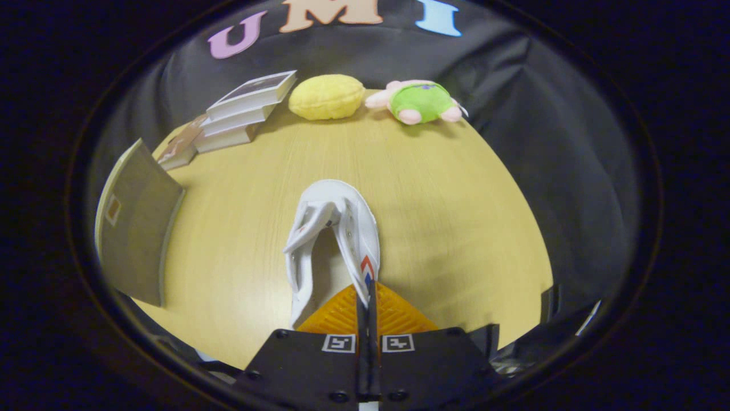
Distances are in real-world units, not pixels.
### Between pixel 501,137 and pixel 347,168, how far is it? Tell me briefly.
The distance of pixel 347,168 from pixel 501,137 is about 69.6 cm.

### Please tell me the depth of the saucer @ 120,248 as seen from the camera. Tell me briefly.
I don't see the saucer anywhere in the frame.

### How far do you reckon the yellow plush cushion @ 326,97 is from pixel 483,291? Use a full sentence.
The 3D distance between the yellow plush cushion @ 326,97 and pixel 483,291 comes to 46.5 cm.

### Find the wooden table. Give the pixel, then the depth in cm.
445,200, 27.3 cm

